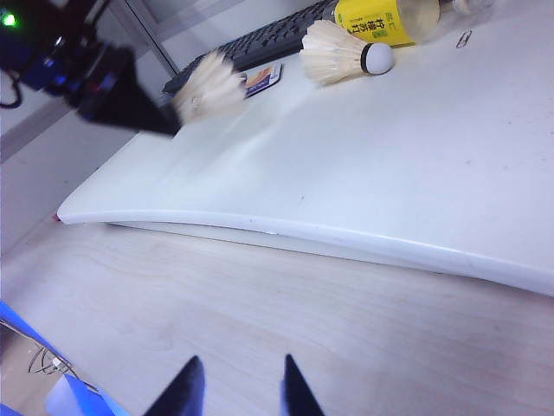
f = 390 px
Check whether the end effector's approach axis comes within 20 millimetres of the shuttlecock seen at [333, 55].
No
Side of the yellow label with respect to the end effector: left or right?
right
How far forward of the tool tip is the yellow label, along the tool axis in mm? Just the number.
360
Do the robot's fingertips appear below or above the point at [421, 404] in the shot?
Above
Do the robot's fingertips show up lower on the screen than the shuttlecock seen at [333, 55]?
Yes
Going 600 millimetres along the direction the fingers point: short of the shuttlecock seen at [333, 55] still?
No
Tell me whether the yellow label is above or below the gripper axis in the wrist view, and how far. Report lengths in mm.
up: 34
